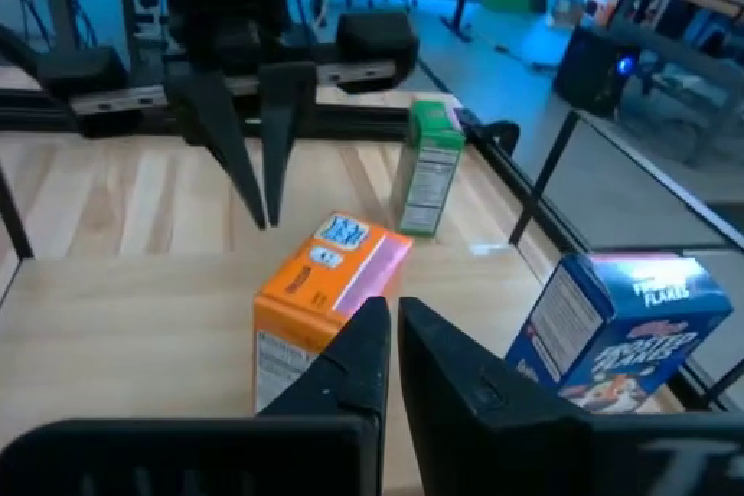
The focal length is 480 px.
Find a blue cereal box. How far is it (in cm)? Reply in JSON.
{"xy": [627, 310], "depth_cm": 20.9}
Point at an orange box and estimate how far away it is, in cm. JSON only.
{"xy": [339, 271], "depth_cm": 19.5}
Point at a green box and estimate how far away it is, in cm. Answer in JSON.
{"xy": [436, 139], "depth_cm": 43.2}
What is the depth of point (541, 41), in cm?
438.2
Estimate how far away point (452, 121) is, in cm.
44.4
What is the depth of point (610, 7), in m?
3.54
